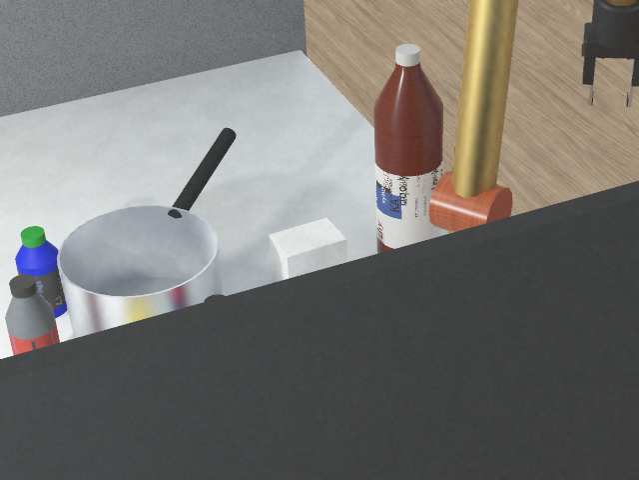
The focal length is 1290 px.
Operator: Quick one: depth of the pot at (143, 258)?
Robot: roughly 172 cm
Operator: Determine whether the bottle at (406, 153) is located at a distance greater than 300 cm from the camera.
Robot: no
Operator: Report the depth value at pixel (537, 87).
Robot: roughly 406 cm
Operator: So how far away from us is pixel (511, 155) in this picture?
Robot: roughly 373 cm
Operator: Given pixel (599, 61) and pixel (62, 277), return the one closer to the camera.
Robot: pixel (62, 277)
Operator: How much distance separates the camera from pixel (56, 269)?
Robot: roughly 165 cm
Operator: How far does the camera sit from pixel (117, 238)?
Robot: roughly 169 cm
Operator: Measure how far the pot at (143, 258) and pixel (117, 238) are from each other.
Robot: roughly 5 cm
